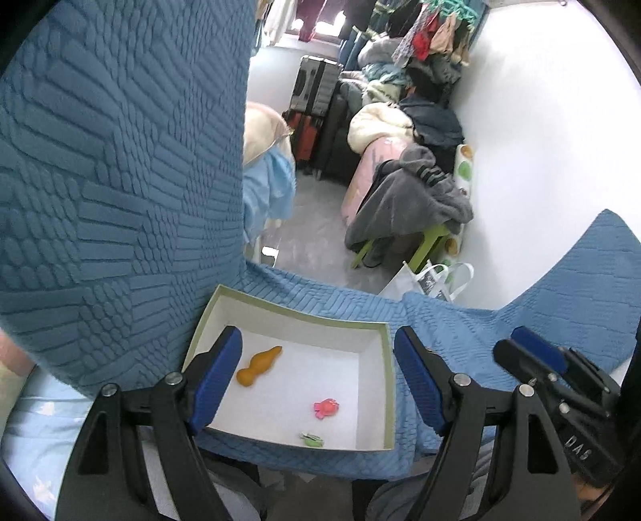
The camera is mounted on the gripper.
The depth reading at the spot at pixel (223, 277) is 35.5 centimetres.
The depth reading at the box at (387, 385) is 27.8 centimetres.
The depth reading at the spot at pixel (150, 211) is 15.6 centimetres.
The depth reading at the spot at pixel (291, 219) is 132.1 centimetres.
